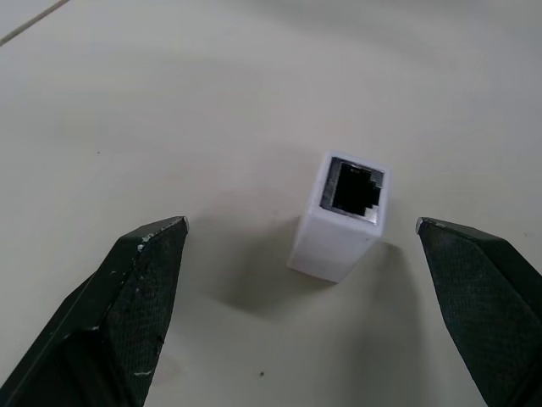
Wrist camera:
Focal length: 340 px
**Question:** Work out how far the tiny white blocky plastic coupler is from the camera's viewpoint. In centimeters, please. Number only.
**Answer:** 8.2

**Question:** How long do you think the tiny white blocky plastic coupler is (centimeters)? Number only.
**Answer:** 3.7

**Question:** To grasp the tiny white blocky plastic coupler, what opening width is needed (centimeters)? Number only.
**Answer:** 2.0

